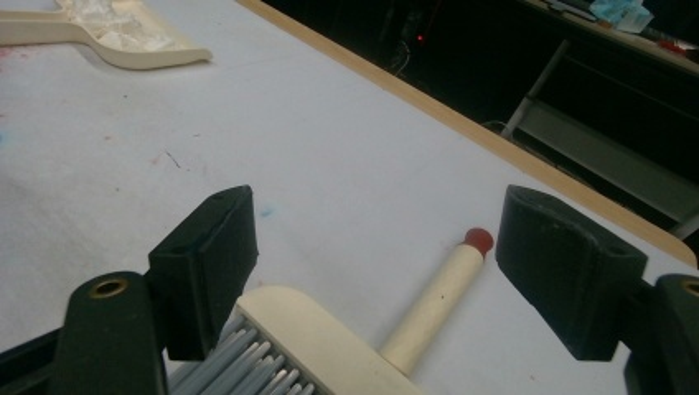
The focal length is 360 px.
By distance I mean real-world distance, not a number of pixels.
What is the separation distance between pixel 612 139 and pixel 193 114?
1624mm

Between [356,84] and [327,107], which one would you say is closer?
[327,107]

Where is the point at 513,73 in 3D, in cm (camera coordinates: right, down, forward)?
(71.7, -54.4, 154.2)

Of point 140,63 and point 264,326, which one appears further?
point 140,63

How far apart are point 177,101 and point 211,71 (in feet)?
0.245

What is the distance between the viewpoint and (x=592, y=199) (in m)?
0.434

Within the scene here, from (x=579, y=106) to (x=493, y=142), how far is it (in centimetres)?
123.2

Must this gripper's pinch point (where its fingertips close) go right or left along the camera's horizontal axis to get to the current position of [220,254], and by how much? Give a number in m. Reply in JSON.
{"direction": "left", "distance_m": 0.037}

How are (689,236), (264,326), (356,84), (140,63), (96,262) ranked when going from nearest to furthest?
(264,326), (96,262), (140,63), (356,84), (689,236)

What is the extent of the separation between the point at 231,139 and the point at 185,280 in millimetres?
262

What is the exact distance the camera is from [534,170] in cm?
45.2

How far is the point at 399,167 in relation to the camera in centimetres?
34.6

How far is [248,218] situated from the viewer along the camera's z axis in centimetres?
9.5

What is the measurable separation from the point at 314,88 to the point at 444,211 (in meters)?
0.217

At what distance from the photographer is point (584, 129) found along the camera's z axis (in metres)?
1.452

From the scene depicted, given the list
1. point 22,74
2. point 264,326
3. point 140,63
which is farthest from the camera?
point 140,63

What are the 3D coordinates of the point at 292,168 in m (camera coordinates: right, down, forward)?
(-0.047, -0.025, 0.302)

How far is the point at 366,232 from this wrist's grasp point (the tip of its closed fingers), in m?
0.158

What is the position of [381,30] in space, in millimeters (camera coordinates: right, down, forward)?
(158, -789, 1669)

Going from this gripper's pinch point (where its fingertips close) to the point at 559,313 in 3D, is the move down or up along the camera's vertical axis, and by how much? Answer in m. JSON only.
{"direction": "down", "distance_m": 0.017}

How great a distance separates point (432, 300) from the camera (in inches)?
8.53

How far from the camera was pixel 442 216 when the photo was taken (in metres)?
0.307

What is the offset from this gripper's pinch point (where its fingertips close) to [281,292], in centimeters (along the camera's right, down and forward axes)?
(-4.5, 4.2, 7.9)

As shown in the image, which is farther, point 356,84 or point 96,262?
point 356,84

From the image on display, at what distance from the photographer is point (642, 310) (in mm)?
65

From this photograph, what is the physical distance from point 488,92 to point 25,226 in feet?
5.763

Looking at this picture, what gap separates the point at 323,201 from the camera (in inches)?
11.12
